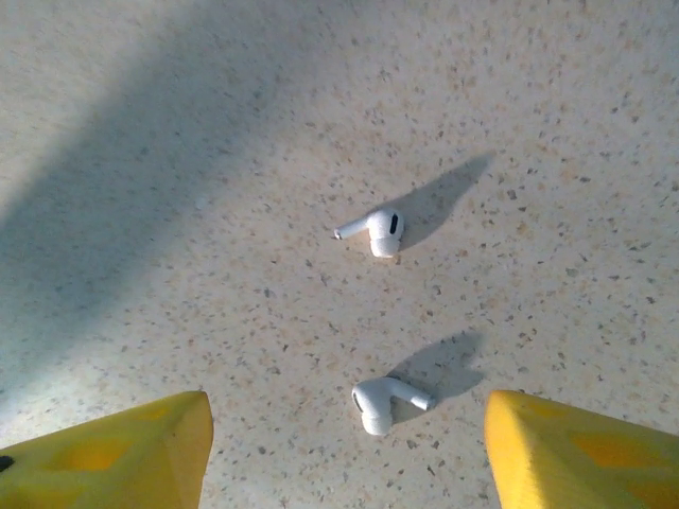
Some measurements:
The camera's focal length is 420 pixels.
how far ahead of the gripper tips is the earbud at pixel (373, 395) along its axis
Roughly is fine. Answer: 6 centimetres
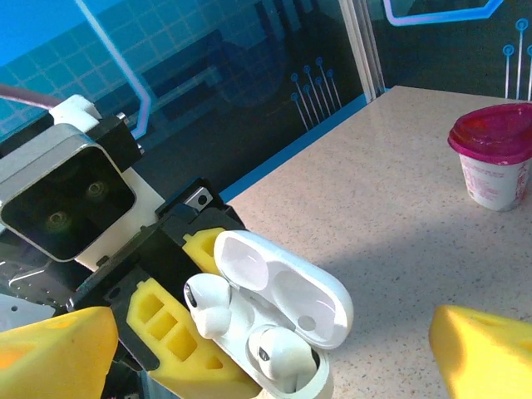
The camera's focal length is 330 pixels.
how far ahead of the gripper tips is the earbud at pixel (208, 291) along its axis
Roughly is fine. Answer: 2 centimetres
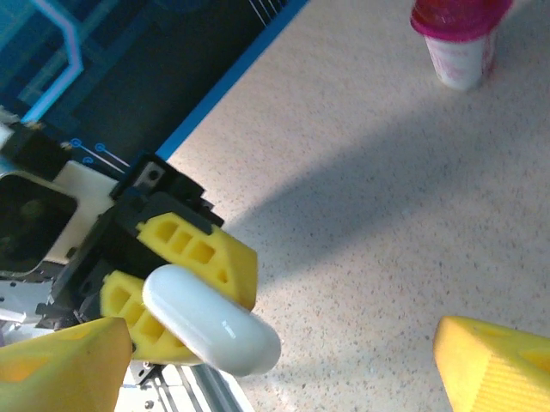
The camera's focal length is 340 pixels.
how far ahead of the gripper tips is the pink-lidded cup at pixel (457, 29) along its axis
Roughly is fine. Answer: 32 centimetres
